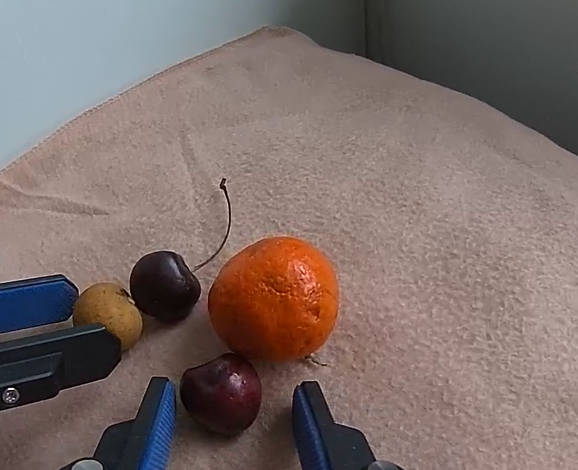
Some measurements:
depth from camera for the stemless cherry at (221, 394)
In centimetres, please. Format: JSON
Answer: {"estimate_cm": 10.8}
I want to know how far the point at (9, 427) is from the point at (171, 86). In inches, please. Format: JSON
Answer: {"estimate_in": 8.8}
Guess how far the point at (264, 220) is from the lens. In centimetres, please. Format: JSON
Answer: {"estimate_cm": 17.3}
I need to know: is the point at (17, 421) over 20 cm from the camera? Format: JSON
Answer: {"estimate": false}
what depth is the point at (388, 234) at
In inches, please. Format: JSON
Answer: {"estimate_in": 6.4}
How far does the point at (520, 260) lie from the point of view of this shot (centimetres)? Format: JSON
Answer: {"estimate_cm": 14.8}
